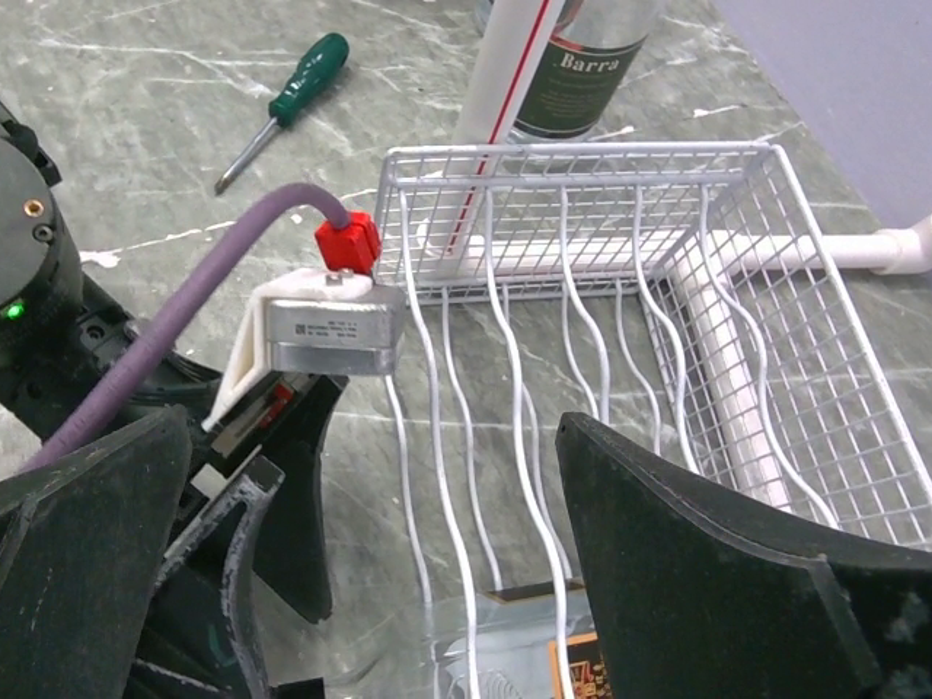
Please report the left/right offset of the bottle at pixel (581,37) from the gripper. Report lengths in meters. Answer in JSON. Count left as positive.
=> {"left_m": -0.117}
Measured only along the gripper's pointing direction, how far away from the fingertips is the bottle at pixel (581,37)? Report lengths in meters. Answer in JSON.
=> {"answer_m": 0.306}
